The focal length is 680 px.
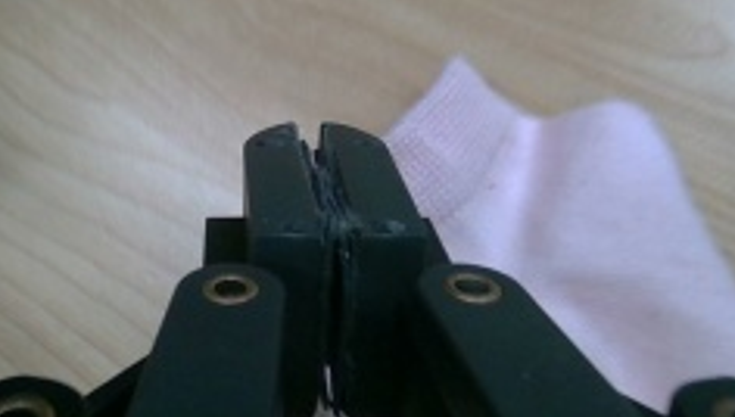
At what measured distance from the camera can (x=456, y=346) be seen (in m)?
0.067

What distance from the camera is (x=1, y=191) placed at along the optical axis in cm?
14.0

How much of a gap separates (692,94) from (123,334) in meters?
0.131

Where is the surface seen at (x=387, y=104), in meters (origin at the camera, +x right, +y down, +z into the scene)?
(0.004, -0.024, 0.154)

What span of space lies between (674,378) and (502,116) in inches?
2.33

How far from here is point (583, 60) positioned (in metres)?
0.160

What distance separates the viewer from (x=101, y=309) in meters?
0.131

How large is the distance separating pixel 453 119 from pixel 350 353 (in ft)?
0.269

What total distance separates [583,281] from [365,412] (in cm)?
7.0

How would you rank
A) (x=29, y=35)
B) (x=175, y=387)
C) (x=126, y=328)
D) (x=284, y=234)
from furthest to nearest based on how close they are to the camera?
(x=29, y=35), (x=126, y=328), (x=284, y=234), (x=175, y=387)

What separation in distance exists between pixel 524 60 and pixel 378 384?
0.100 meters

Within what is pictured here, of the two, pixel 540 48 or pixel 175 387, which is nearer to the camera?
pixel 175 387

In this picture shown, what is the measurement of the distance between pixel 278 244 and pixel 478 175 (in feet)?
0.255

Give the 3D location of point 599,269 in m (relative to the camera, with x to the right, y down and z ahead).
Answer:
(0.044, 0.011, 0.141)

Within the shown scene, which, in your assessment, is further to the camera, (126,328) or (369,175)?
(126,328)

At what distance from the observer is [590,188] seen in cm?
14.8

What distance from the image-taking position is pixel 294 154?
96 mm

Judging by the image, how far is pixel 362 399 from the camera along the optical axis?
0.274 feet

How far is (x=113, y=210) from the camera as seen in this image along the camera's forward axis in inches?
5.50

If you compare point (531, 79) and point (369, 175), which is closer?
point (369, 175)

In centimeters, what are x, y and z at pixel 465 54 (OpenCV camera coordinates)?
(2.2, -3.6, 16.0)

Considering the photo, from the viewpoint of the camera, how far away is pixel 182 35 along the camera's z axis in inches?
6.24

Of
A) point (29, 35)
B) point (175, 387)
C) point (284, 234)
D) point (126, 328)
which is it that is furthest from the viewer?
point (29, 35)
